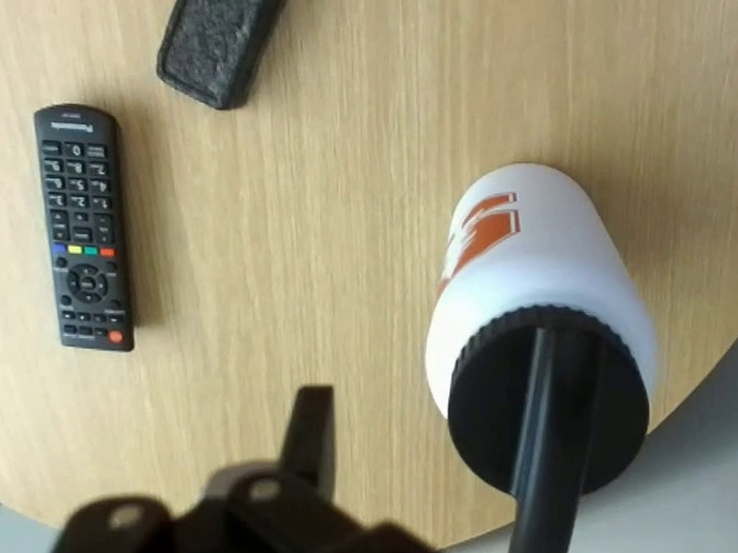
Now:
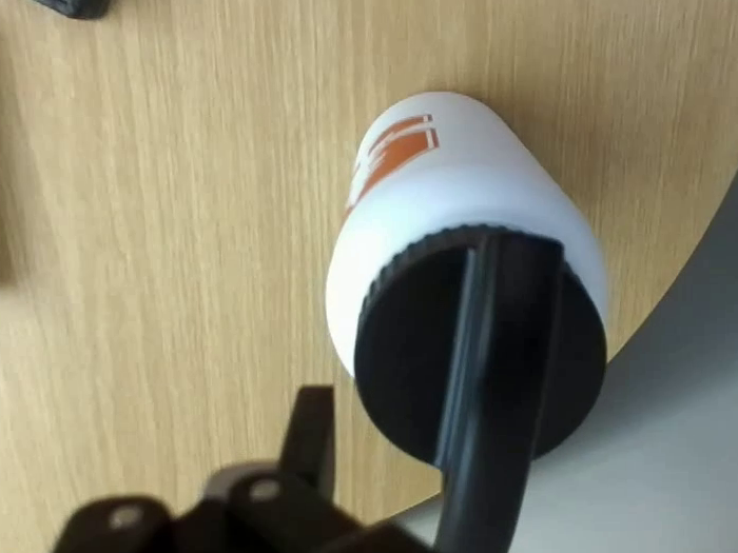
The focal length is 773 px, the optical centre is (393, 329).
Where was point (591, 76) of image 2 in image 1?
[663, 148]
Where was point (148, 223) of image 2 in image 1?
[274, 274]
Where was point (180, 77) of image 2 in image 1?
[305, 154]
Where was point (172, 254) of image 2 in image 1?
[293, 300]
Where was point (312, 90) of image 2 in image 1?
[415, 163]
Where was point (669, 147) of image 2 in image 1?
[737, 210]
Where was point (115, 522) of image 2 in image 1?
on the gripper
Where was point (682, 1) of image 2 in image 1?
out of view
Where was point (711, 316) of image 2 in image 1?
out of view
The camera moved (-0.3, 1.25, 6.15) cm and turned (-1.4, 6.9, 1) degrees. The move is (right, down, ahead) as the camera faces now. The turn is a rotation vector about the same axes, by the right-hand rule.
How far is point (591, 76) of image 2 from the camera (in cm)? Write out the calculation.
Same point in image 1: (663, 148)
Lens distortion: small
Without the rotation = (663, 148) rotated by (1.4, -6.9, -1) degrees = (560, 131)
Parallax in y = 131 - 76 = 55 px
Pixels from centre = 131 - 329 = -198 px
Depth = (focal length × move down - pixels from centre × move ahead) / parallax = (773 × 1.25 - (-198) × 6.15) / 55 = (966.25 - (-1217.7)) / 55 = 2183.95 / 55 = 39.7 cm
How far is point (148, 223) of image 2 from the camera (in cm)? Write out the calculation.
Same point in image 1: (274, 274)
Lens distortion: small
Without the rotation = (274, 274) rotated by (1.4, -6.9, -1) degrees = (175, 256)
Parallax in y = 256 - 223 = 33 px
Pixels from centre = 256 - 329 = -73 px
Depth = (focal length × move down - pixels from centre × move ahead) / parallax = (773 × 1.25 - (-73) × 6.15) / 33 = (966.25 - (-448.95)) / 33 = 1415.2 / 33 = 42.9 cm
